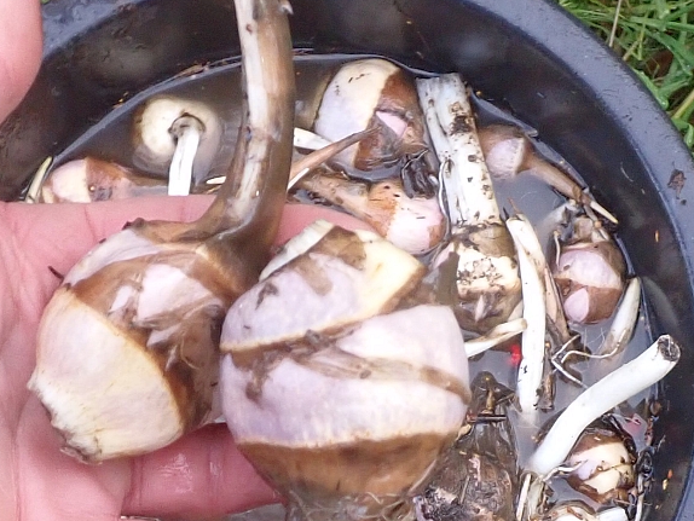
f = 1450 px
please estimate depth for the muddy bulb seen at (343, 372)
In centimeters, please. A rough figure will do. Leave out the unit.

37

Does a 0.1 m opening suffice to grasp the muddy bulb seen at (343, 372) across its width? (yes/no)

Yes

